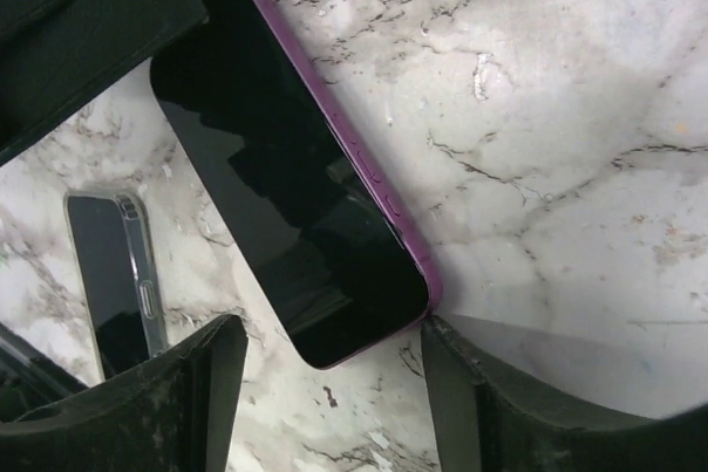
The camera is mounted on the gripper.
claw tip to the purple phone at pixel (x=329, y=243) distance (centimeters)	3
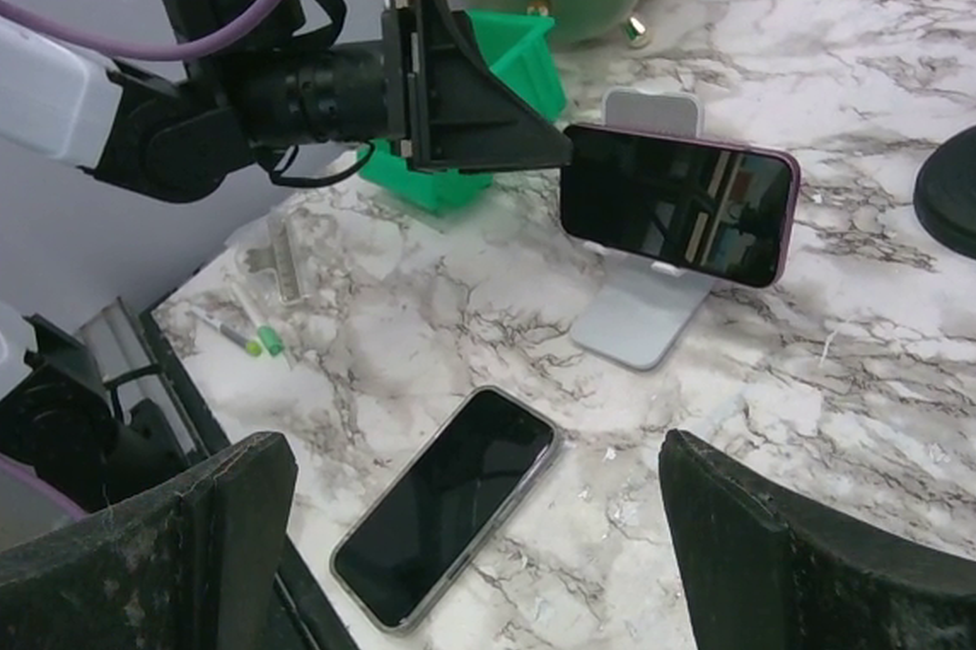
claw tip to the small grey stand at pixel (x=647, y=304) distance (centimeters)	30
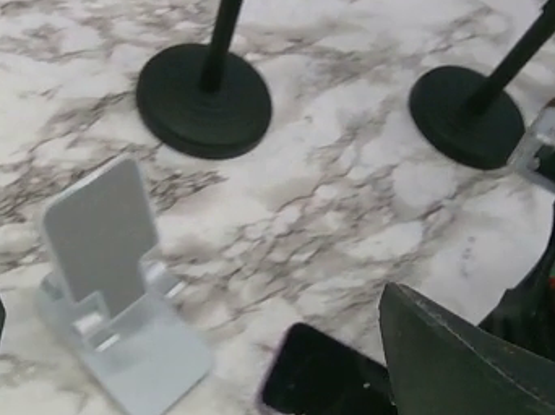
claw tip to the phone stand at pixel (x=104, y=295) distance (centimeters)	21
